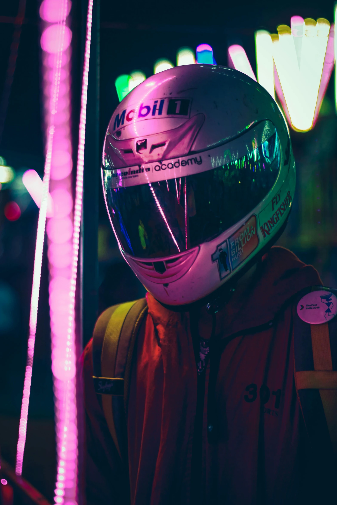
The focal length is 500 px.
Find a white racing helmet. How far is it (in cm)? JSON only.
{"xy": [197, 179], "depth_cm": 53.8}
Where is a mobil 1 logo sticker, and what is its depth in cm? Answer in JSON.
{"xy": [152, 110], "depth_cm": 56.5}
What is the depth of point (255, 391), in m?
0.510
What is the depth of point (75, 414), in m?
0.653
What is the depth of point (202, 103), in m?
0.557
